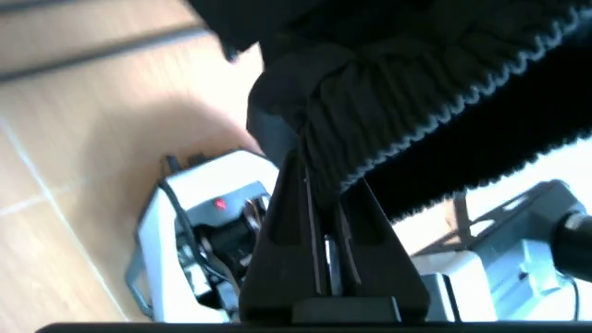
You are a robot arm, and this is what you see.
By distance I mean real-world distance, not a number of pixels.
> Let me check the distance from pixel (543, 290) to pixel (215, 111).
991mm.
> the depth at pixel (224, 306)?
1012mm.
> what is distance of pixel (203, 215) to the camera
869mm.
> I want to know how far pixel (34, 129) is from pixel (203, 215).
549mm.
